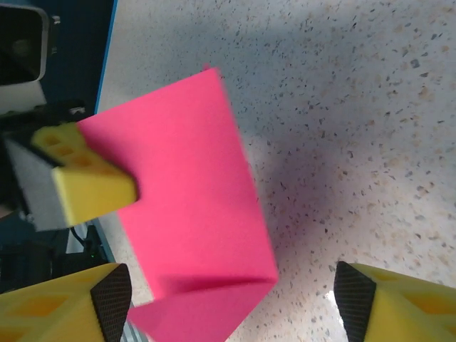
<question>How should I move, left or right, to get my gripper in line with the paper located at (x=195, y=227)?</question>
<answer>left</answer>
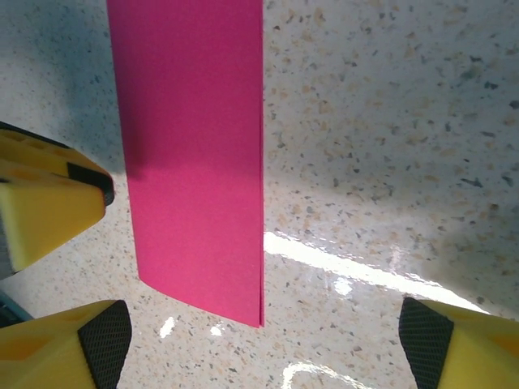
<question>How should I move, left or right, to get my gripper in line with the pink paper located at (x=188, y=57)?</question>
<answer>left</answer>
